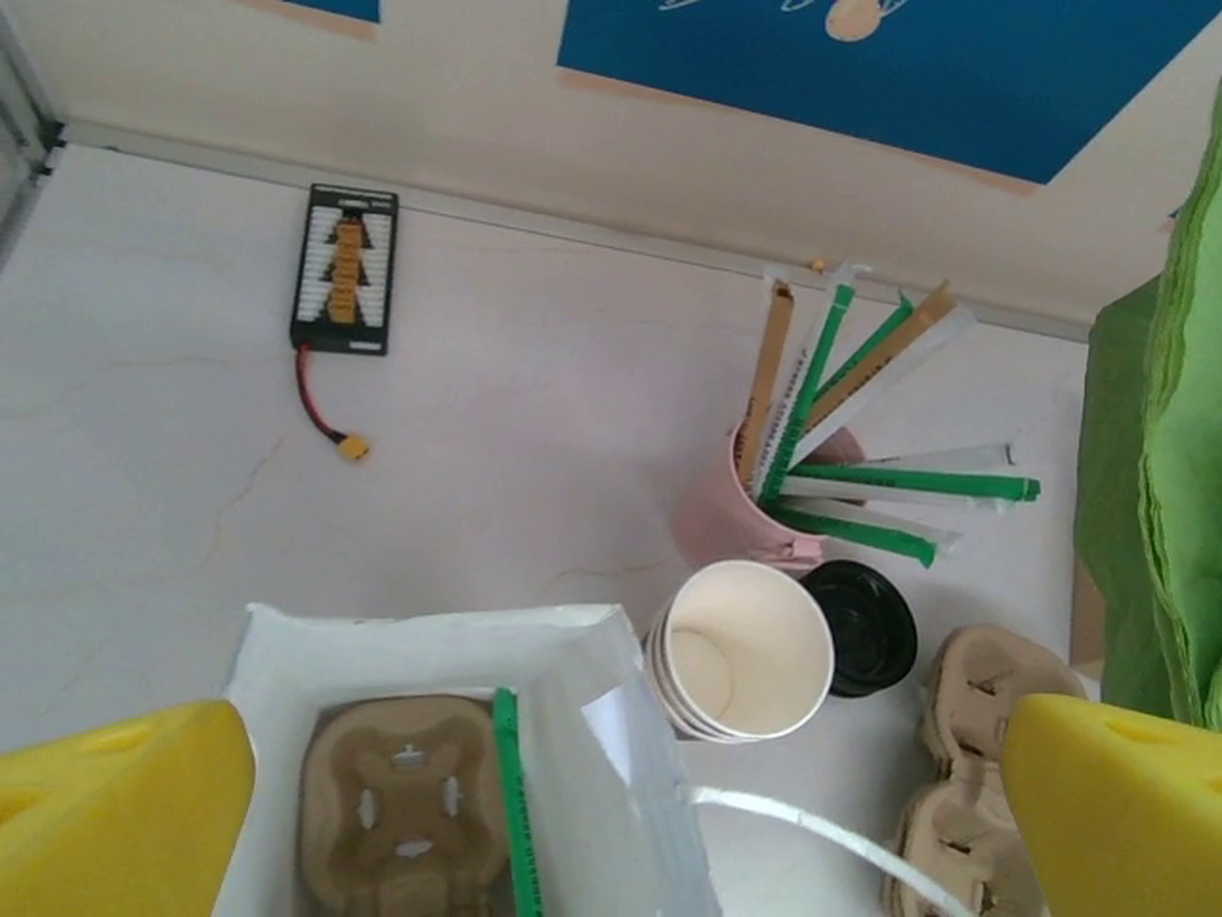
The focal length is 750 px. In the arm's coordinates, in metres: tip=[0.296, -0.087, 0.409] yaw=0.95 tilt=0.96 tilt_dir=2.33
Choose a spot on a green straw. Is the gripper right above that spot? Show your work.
Green straw: pixel (514, 805)
Where the gripper would land: (446, 827)
Offset right in the image ≈ 0.031 m
Offset up in the image ≈ 0.009 m
Image right, in the arm's axes = (cos(yaw), sin(yaw)) = (cos(0.95), sin(0.95)) = (0.582, 0.813)
Image up, in the arm's axes = (-sin(yaw), cos(yaw)) = (-0.813, 0.582)
Move = offset right · image right + offset up · image up = 0.031 · (0.582, 0.813) + 0.009 · (-0.813, 0.582) = (0.011, 0.030) m
Goal = tip + move = (0.296, -0.087) + (0.011, 0.030) = (0.307, -0.057) m
Length of the move = √(0.011² + 0.030²) = 0.032 m
Lined up (within 0.02 m)? 0.032 ≥ 0.02, so no
